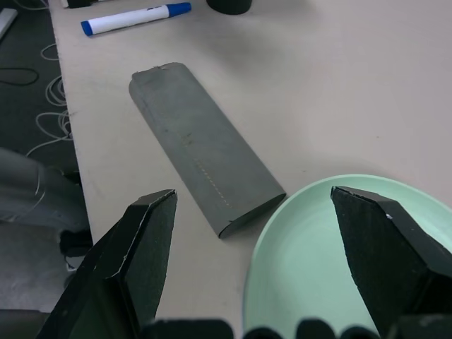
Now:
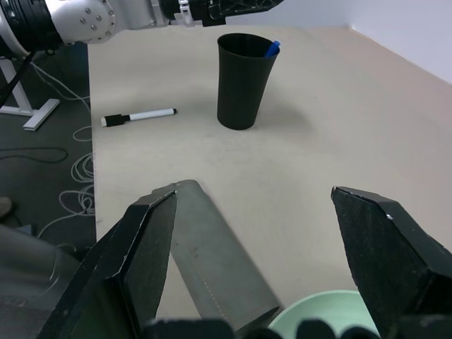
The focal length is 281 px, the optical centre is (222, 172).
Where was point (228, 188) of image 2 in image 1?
[222, 78]
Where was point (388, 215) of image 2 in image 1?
on the gripper
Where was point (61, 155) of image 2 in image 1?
[31, 76]
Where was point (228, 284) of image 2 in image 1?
[228, 171]
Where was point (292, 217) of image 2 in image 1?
[296, 107]
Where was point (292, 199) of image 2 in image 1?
[295, 89]
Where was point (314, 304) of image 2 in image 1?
[323, 188]
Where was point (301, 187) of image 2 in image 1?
[304, 77]
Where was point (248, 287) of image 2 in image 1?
[250, 173]
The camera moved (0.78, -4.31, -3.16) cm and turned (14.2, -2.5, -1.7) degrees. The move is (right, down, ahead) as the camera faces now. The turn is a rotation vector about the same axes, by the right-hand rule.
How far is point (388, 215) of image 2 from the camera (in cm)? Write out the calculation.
Same point in image 1: it moves with the camera, so can't triangulate
Depth by eye ≈ 7.1 cm
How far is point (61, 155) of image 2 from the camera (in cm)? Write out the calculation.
Same point in image 1: (31, 76)
Lens distortion: small
Without the rotation = (31, 76) rotated by (-14.2, 2.5, 1.7) degrees = (59, 146)
Shift in y = 146 − 155 = -9 px, too small to triangulate
Depth by eye ≈ 121.5 cm
